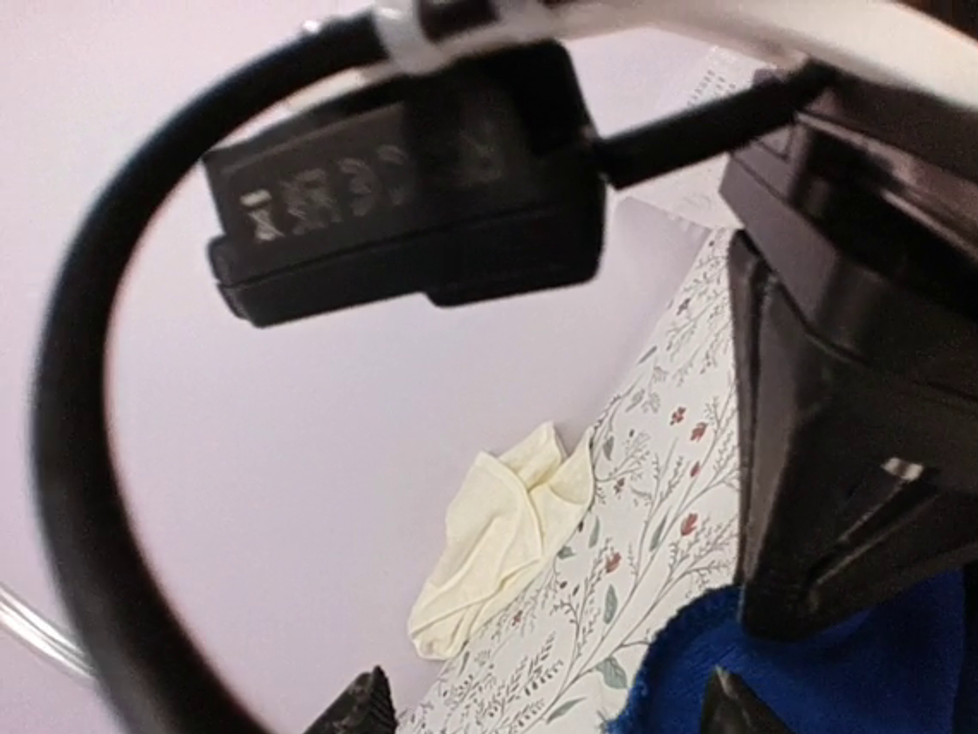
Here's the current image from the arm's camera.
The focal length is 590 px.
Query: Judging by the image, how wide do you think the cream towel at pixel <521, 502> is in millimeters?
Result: 98 mm
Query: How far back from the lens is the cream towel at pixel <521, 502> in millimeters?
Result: 510 mm
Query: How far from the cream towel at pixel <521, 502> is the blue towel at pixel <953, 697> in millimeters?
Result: 417 mm
